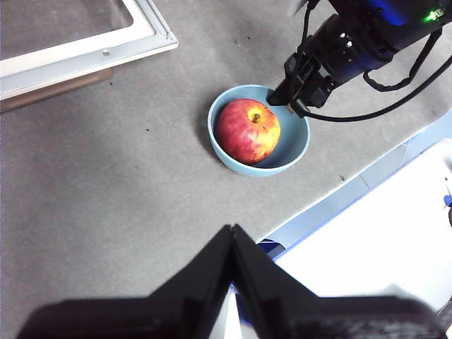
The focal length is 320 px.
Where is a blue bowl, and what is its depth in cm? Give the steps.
Location: (291, 148)
Endpoints: (217, 98), (292, 165)
Apparent size = sqrt((292 - 217)^2 + (165 - 98)^2) = 101 px
Physical size ≈ 11.6 cm
Distance = focal length * physical size / apparent size = 320 * 11.6 / 101 = 36.8 cm
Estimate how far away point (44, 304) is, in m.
0.299
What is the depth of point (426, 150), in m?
0.521
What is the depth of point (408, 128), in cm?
52.5
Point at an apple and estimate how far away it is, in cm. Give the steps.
Location: (247, 127)
Endpoints: (221, 113), (274, 148)
Apparent size = sqrt((274 - 221)^2 + (148 - 113)^2) = 64 px
Physical size ≈ 7.4 cm
Distance = focal length * physical size / apparent size = 320 * 7.4 / 64 = 37.0 cm
